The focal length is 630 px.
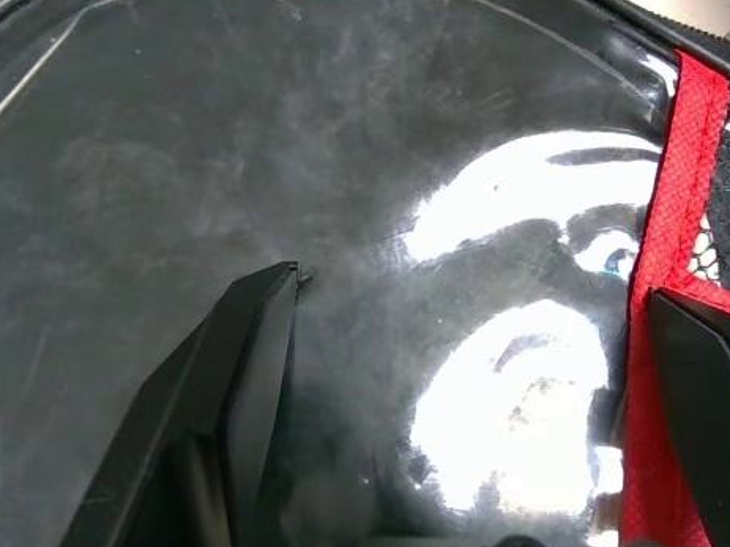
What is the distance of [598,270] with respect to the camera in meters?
0.129

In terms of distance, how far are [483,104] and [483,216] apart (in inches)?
1.05

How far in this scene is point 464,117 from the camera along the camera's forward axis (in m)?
0.139

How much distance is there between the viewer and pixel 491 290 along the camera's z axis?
13.0cm

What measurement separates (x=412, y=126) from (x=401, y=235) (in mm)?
26

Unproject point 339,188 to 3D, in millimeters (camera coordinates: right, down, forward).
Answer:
(-5, -19, 137)

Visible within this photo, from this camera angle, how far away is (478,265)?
132 millimetres

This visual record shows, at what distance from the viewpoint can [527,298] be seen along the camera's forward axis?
0.129m

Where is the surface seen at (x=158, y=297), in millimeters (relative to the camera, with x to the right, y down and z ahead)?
(-42, 5, 132)

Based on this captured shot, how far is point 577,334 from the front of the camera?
5.01 inches

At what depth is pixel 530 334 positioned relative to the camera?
0.419 feet

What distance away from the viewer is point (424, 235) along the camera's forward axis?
134 mm

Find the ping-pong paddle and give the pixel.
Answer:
(232, 153)
